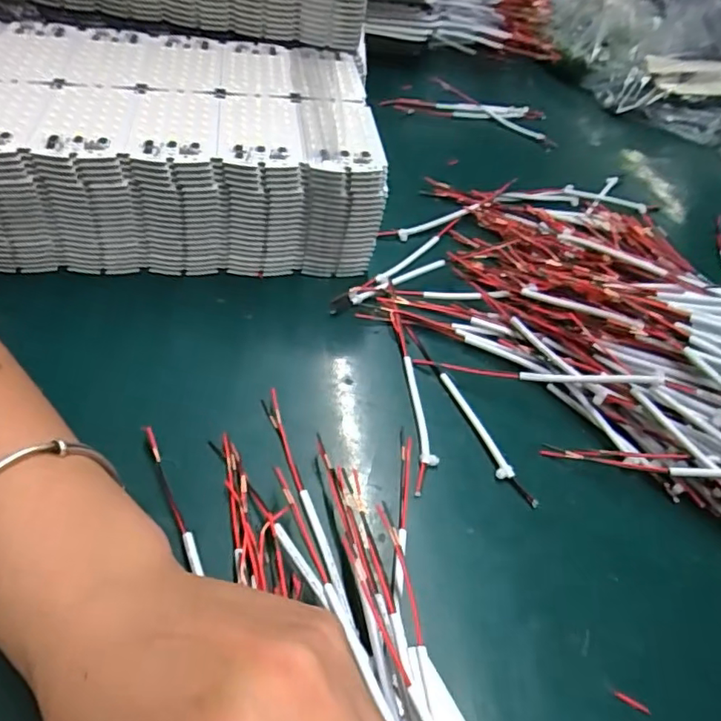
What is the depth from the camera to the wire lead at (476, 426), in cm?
33.0
